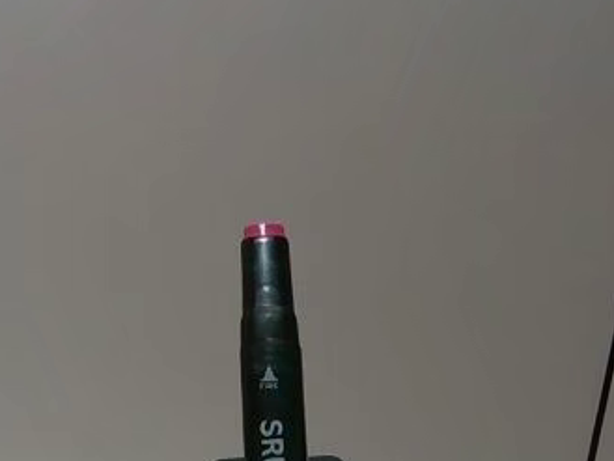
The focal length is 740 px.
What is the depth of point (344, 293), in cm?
43.5
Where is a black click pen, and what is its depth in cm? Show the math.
Location: (273, 379)
Edge pixels: (243, 427), (302, 424)
Size in the image = sqrt((302 - 243)^2 + (427 - 424)^2) = 59 px
Real size: about 1.3 cm
Distance from the camera = focal length * real size / size in the image = 740 * 1.3 / 59 = 16.3 cm
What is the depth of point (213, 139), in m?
0.427
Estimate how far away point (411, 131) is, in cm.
40.0
